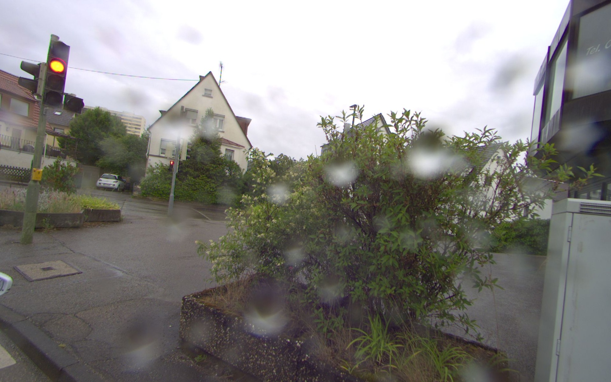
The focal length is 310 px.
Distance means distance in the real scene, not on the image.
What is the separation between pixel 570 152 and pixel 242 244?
29.5 feet

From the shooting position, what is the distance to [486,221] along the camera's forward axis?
2597 millimetres

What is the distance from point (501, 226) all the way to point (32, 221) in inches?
273

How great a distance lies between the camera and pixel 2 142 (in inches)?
1021

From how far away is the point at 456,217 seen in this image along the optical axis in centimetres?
203

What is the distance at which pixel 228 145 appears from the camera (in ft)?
89.6

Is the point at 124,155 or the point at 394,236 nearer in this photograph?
the point at 394,236

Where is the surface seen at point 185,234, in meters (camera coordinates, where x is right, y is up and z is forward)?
(-3.20, -0.87, 8.28)

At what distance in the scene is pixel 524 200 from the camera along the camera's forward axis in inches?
81.5

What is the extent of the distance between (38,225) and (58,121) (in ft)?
166

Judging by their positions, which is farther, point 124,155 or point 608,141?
point 124,155

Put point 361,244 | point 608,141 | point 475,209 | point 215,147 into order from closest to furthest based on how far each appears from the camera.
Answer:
point 475,209
point 361,244
point 608,141
point 215,147

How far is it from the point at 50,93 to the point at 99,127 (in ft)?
124

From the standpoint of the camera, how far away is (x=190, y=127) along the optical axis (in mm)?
26902

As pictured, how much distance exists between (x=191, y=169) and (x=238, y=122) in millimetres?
6276

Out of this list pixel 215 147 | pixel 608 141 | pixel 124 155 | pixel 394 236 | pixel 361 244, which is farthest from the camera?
pixel 124 155

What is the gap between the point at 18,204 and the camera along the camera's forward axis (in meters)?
6.89

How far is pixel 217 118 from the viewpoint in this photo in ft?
90.9

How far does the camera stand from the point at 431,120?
2167mm

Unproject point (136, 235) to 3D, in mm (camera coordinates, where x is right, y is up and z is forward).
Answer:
(-3941, -804, 7260)

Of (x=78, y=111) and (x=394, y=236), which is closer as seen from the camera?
(x=394, y=236)

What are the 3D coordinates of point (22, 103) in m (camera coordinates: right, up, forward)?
(-25.27, 8.20, 27.89)

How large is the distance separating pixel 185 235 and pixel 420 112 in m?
7.31
